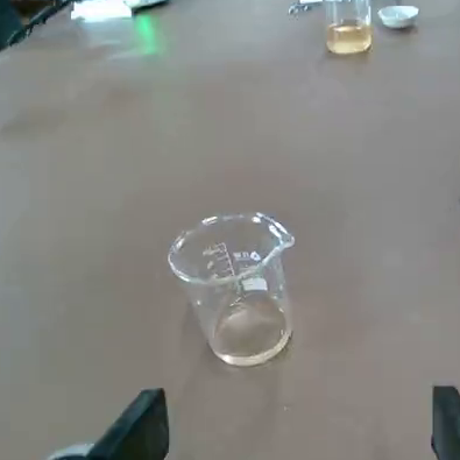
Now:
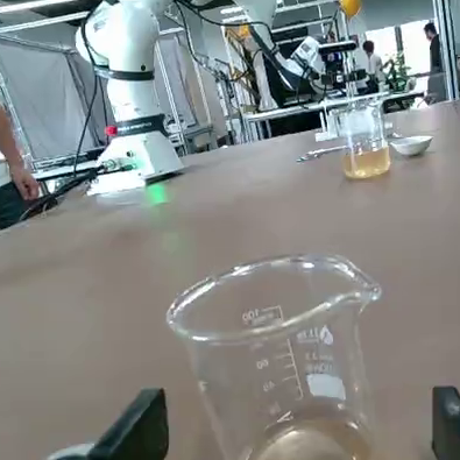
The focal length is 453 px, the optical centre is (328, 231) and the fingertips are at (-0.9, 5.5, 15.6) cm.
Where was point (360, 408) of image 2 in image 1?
[287, 296]
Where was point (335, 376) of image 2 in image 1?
[263, 279]
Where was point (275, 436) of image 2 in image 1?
[231, 311]
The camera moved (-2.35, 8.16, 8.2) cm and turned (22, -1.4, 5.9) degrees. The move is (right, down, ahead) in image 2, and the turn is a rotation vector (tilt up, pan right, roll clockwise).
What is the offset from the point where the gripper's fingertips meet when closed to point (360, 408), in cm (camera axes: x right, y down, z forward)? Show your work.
In image 1: (287, 296)
Lens distortion: small
Without the rotation = (287, 296) rotated by (-22, 1.4, -5.9) degrees = (311, 498)
Disparity in y = 498 - 408 = 90 px
Pixels from centre = 498 - 231 = 267 px
Depth = (focal length · move down - pixels from centre · move ahead) / disparity = (453 · 8.16 - 267 · 8.2) / 90 = (3696.48 - 2189.4) / 90 = 1507.08 / 90 = 16.7 cm
Right of the camera = (x - centre x) · depth / focal length = (360 - 328) · 16.7 / 453 = 1.2 cm
Down from the camera = (y - centre y) · depth / focal length = (408 - 231) · 16.7 / 453 = 6.5 cm
Offset = (right, down, depth) - fingertips = (1.2, 6.5, 16.7) - (-0.9, 5.5, 15.6) = (2.1, 1.0, 1.1) cm
Would closing now pinch that exact spot? maybe
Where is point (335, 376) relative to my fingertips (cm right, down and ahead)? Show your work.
In image 1: (263, 279)
Lens distortion: small
Without the rotation = (263, 279) rotated by (-22, 1.4, -5.9) degrees = (282, 479)
Disparity in y = 479 - 376 = 103 px
Pixels from centre = 479 - 231 = 248 px
Depth = (focal length · move down - pixels from centre · move ahead) / disparity = (453 · 8.16 - 248 · 8.2) / 103 = (3696.48 - 2033.6) / 103 = 1662.88 / 103 = 16.1 cm
Right of the camera = (x - centre x) · depth / focal length = (335 - 328) · 16.1 / 453 = 0.2 cm
Down from the camera = (y - centre y) · depth / focal length = (376 - 231) · 16.1 / 453 = 5.2 cm
Offset = (right, down, depth) - fingertips = (0.2, 5.2, 16.1) - (-0.9, 5.5, 15.6) = (1.1, -0.3, 0.5) cm
Would closing now pinch that exact spot? maybe
